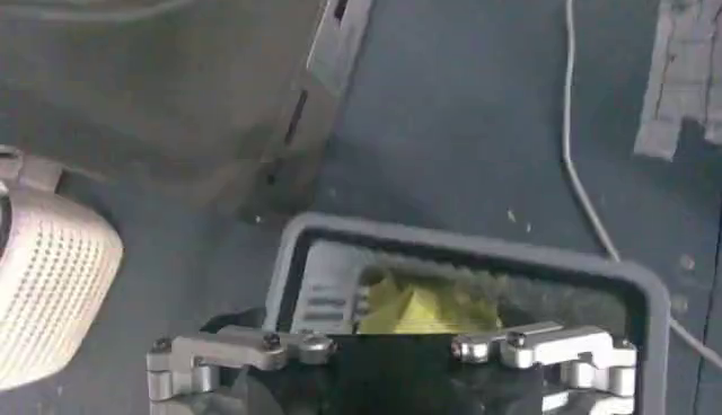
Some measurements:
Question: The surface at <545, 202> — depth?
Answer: Approximately 41.0 cm

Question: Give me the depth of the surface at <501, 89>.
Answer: Approximately 45.3 cm

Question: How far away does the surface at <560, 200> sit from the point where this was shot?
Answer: Approximately 40.5 cm

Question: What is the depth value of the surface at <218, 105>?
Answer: Approximately 37.4 cm

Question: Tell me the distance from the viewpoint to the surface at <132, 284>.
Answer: Approximately 60.4 cm

